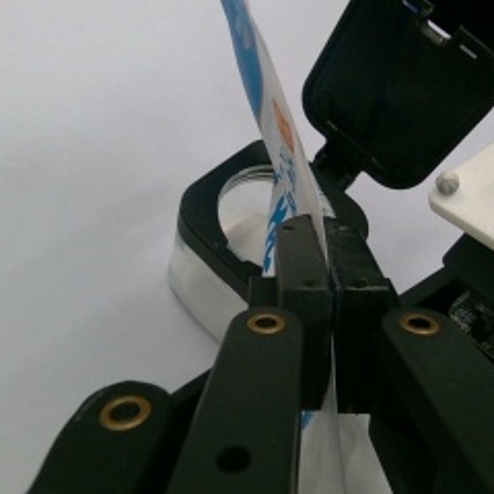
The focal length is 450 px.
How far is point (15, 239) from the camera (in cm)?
24.5
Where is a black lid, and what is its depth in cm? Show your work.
Position in the image: (402, 91)
Endpoints: (329, 42), (459, 139)
Size in pixels = √((459 - 329)² + (139 - 42)²) = 162 px
Physical size ≈ 7.1 cm
Distance from the camera = focal length · physical size / size in pixels = 450 · 7.1 / 162 = 19.7 cm
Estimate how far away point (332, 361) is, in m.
0.087
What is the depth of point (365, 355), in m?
0.085
